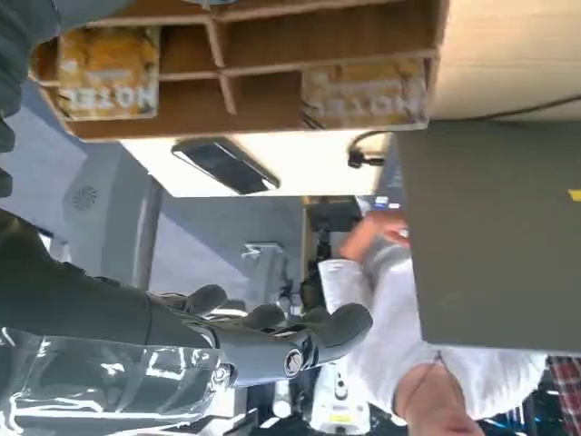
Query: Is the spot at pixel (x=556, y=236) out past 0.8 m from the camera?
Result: No.
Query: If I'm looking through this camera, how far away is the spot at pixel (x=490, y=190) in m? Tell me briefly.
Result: The spot at pixel (x=490, y=190) sits 0.361 m from the camera.
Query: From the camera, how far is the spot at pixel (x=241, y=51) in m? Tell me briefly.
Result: From where the picture was taken, the spot at pixel (x=241, y=51) is about 0.193 m away.
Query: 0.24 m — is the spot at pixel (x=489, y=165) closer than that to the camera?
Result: No.
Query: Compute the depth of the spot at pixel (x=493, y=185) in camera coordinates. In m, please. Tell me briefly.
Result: The spot at pixel (x=493, y=185) sits 0.364 m from the camera.
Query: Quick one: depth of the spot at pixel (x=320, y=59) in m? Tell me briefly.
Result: The spot at pixel (x=320, y=59) appears at a camera distance of 0.184 m.
